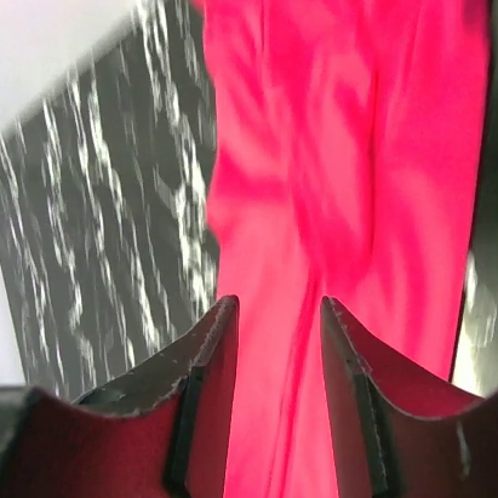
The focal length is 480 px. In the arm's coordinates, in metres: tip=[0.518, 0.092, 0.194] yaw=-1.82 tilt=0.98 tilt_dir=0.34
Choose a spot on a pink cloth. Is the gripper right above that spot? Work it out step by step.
Pink cloth: at (349, 76)
Spot straight below the gripper: (472, 251)
Gap right in the picture: about -0.079 m
Gap up in the picture: about 0.113 m
Picture right, in the arm's axes = (cos(yaw), sin(yaw)) = (cos(-1.82), sin(-1.82)) = (-0.247, -0.969)
Picture up, in the arm's axes = (-sin(yaw), cos(yaw)) = (0.969, -0.247)
Move = gap right * picture right + gap up * picture up = -0.079 * (-0.247, -0.969) + 0.113 * (0.969, -0.247) = (0.129, 0.049) m
Goal = tip + move = (0.518, 0.092) + (0.129, 0.049) = (0.647, 0.141) m
Distance to move = sqrt(0.129^2 + 0.049^2) = 0.138 m
Lined up (within 0.02 m)? 0.138 >= 0.02, so no
